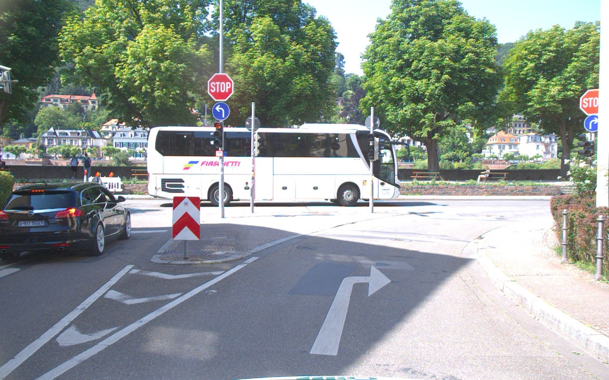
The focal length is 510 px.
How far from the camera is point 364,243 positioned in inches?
493

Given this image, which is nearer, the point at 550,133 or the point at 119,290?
the point at 119,290

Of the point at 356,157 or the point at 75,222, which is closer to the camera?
the point at 75,222

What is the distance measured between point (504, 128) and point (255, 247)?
33.9 m

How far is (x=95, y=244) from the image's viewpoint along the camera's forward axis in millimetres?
10063

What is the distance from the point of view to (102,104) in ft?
118

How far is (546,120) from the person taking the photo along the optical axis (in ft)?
158

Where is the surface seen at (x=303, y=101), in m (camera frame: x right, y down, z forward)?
(-0.40, -5.63, 35.36)

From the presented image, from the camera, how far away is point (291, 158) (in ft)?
79.0

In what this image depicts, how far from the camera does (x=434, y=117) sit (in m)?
38.3

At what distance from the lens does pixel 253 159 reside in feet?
66.0

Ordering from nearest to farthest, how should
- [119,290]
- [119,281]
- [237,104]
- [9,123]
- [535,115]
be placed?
[119,290] < [119,281] < [237,104] < [9,123] < [535,115]

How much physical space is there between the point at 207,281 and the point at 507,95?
125ft

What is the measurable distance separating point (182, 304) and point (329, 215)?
1267 centimetres

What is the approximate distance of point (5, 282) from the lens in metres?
7.89

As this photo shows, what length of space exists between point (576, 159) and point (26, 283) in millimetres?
14747

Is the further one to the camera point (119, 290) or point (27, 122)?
point (27, 122)

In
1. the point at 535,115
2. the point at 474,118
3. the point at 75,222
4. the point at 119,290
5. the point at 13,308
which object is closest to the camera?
the point at 13,308

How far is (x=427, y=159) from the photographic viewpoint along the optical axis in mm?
42453

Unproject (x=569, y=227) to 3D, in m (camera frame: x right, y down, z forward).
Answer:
(4.66, 0.69, 9.18)

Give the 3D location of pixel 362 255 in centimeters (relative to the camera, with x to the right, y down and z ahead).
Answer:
(109, 136, 1063)

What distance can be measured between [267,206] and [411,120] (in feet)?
65.0

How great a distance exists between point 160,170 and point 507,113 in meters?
28.6
